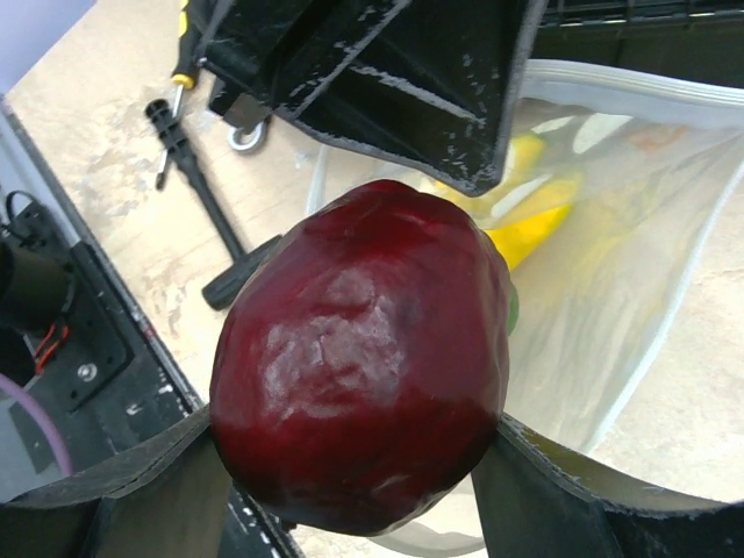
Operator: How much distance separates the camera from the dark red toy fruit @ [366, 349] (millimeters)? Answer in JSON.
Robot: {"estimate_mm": 94}
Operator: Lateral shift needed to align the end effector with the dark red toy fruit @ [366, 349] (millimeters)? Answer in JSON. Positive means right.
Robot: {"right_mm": 3}
